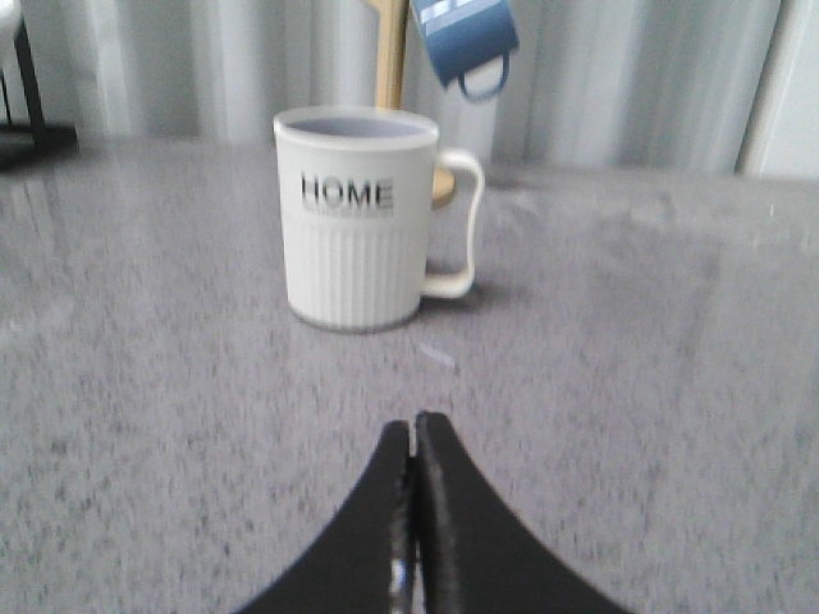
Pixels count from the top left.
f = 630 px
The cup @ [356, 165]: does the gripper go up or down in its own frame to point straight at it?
It's up in the gripper's frame.
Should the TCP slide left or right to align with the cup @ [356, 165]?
Left for the cup @ [356, 165].
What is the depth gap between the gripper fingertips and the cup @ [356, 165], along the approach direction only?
About 195 mm, forward only.
